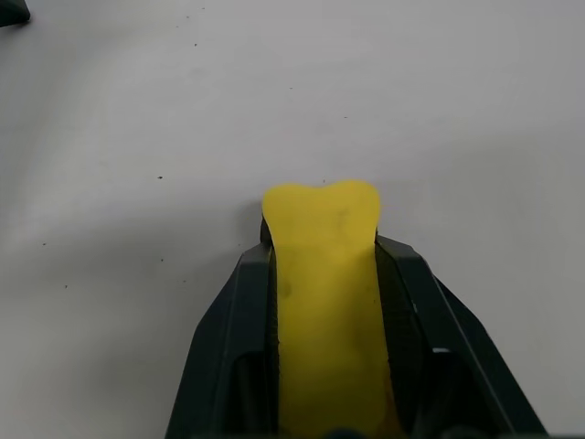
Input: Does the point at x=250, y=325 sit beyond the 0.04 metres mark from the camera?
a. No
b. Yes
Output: b
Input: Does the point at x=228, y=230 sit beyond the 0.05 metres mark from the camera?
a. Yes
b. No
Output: a
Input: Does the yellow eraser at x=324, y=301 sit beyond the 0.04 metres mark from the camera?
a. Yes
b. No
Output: a
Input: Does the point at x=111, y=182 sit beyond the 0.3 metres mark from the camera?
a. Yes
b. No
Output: b
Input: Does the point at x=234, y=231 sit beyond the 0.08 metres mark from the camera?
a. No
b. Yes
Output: b
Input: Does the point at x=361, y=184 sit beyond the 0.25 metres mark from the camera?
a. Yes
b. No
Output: b
